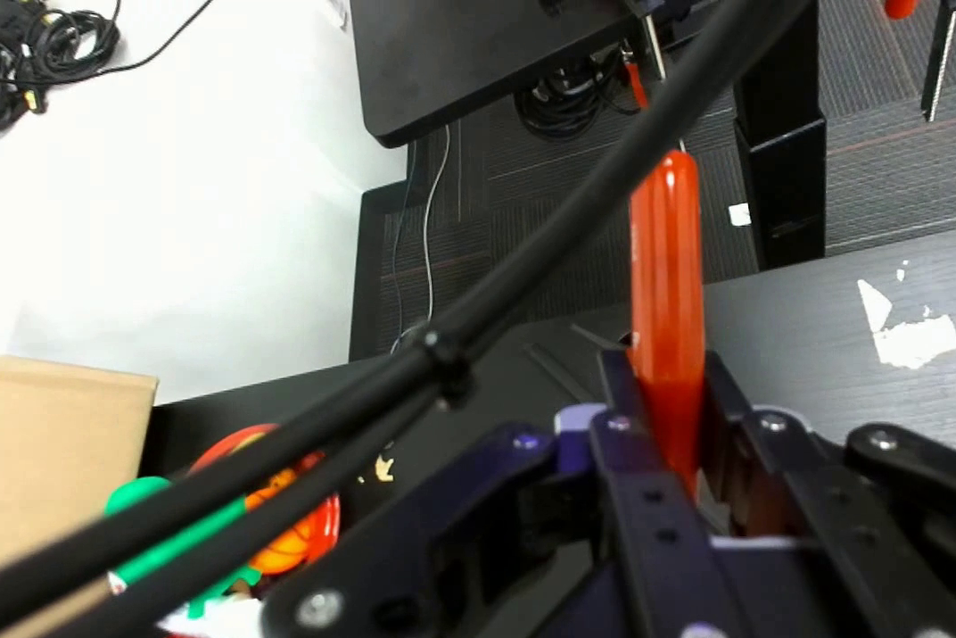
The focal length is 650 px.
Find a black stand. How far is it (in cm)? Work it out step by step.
Pixel: (779, 123)
Opposite edges: (735, 138), (825, 132)
Apparent size = sqrt((825 - 735)**2 + (138 - 132)**2) = 90 px
Physical size ~ 8.8 cm
Depth = focal length * physical size / apparent size = 650 * 8.8 / 90 = 63.6 cm
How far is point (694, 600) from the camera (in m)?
0.07
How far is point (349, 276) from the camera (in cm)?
160.4
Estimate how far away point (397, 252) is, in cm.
168.3
